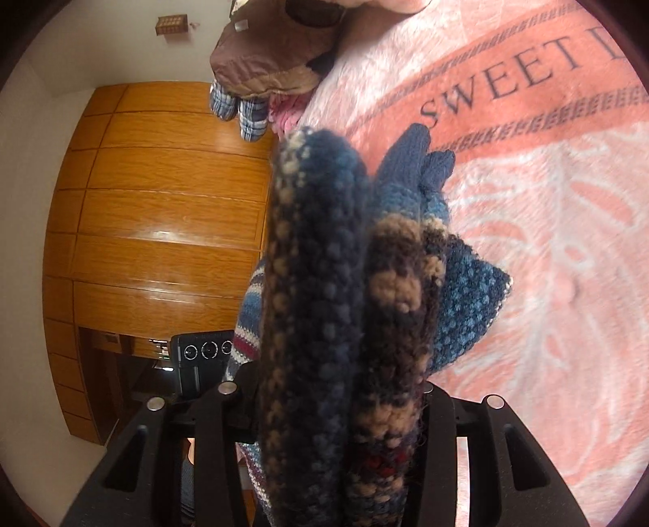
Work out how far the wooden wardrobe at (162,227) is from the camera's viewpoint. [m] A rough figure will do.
1.52 m
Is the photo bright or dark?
The photo is fairly bright, with the room clearly lit.
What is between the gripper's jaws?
A multicoloured knitted item
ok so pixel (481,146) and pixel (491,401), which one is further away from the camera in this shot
pixel (481,146)
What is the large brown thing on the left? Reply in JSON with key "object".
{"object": "wooden wardrobe"}
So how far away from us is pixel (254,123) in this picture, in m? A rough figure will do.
0.79 m
